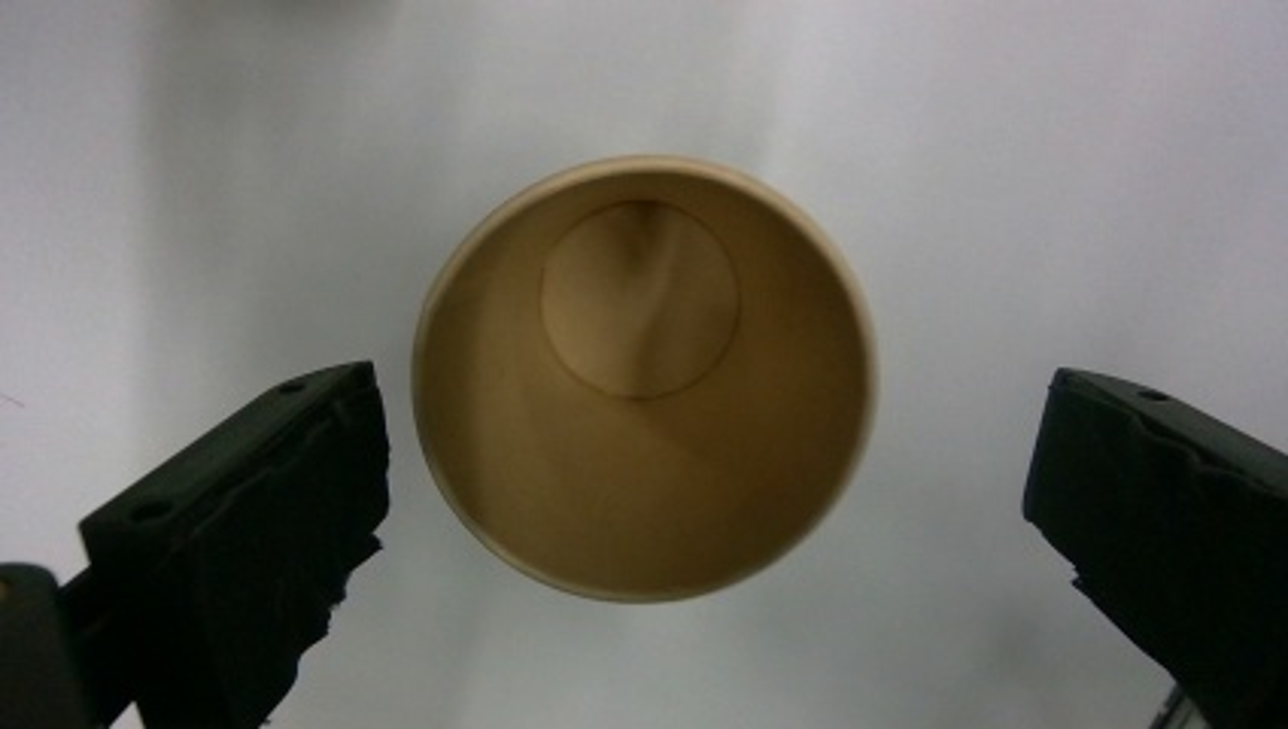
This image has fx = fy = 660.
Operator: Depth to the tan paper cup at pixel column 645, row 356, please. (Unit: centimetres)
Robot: 18.0
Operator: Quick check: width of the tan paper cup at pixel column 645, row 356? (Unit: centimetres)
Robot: 6.8
